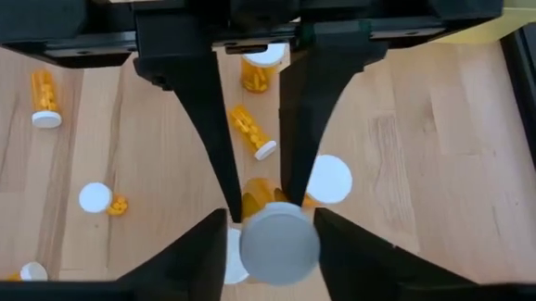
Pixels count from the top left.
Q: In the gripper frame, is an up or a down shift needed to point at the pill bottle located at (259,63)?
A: Up
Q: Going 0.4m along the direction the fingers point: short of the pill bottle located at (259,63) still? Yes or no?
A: No
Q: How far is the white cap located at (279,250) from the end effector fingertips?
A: 1.6cm
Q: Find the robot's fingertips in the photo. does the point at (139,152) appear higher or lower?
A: Higher
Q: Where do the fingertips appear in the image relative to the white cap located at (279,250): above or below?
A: Above
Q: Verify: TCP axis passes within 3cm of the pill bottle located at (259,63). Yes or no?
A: No
